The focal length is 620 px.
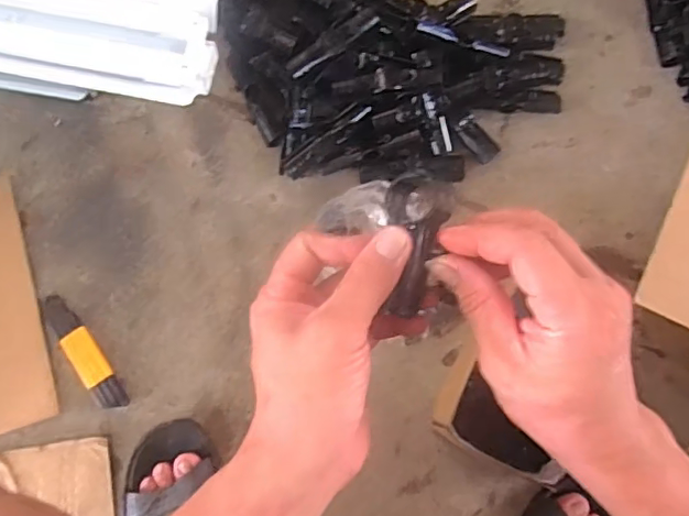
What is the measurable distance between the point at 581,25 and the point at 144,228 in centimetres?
65.0

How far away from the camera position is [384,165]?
75.9 centimetres

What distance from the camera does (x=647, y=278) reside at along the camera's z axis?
2.127ft

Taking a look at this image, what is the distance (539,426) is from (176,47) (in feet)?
1.577

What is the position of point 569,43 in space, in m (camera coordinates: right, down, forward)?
(0.310, -0.298, 0.838)

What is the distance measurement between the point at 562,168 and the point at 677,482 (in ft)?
1.811

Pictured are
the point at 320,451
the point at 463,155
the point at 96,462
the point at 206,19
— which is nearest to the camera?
the point at 320,451

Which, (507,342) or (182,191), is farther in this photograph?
(182,191)

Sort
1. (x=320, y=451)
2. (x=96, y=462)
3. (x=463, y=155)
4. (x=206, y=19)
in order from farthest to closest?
(x=463, y=155) → (x=96, y=462) → (x=206, y=19) → (x=320, y=451)

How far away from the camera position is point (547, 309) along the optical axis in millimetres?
297

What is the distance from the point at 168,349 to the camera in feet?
2.405

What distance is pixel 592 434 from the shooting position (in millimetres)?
313

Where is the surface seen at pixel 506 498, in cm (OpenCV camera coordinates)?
(17.8, 26.3, 70.4)

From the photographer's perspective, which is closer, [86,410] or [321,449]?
[321,449]

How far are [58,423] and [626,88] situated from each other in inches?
32.63

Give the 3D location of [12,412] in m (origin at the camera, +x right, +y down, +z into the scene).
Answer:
(-0.376, 0.172, 0.702)

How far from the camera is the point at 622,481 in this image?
0.317m

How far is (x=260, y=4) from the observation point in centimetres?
80.3

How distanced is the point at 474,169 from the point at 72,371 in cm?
54.3

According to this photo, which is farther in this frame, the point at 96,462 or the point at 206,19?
the point at 96,462

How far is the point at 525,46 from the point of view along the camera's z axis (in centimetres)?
80.7

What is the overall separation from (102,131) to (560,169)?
596 mm

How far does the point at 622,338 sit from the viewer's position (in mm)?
299
